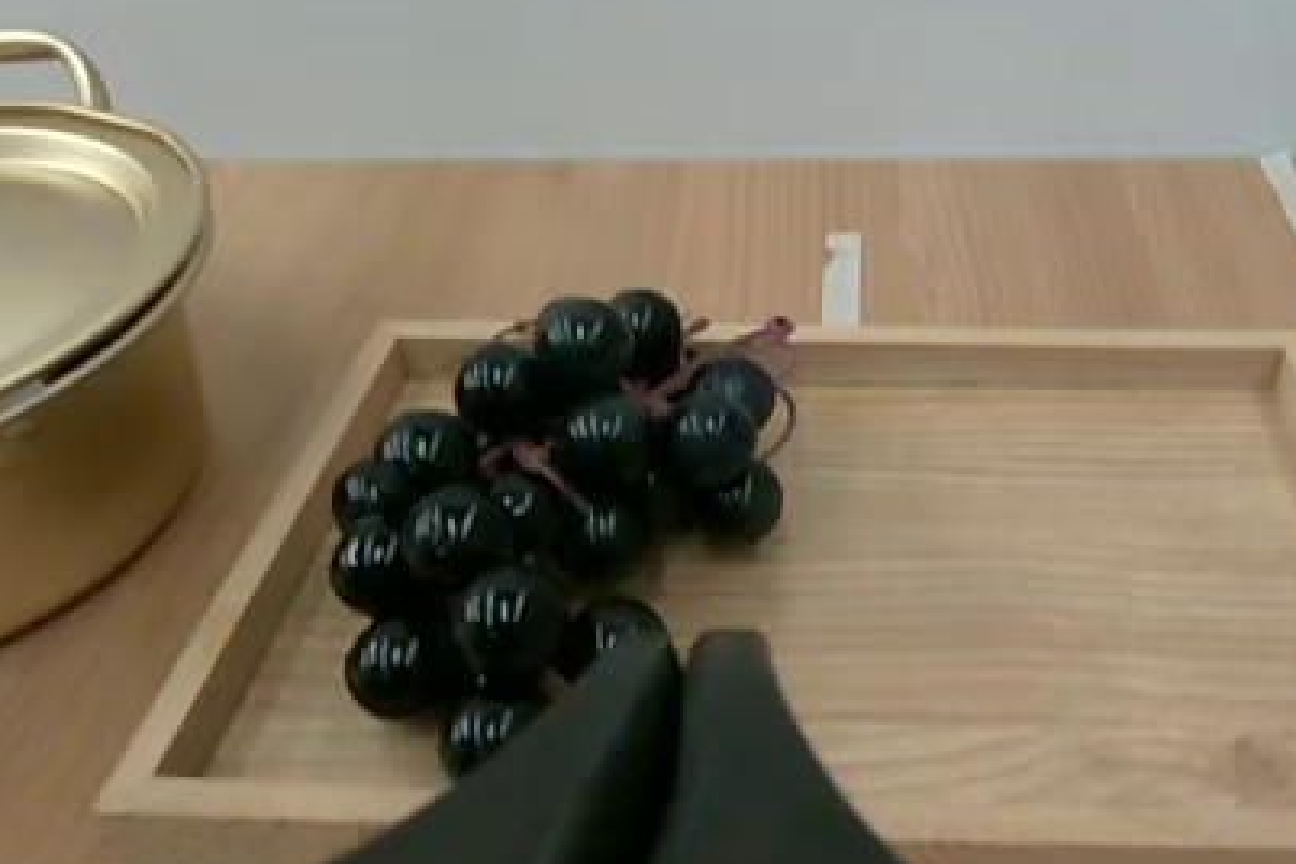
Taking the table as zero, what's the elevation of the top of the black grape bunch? 69 millimeters
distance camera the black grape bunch 234 millimeters
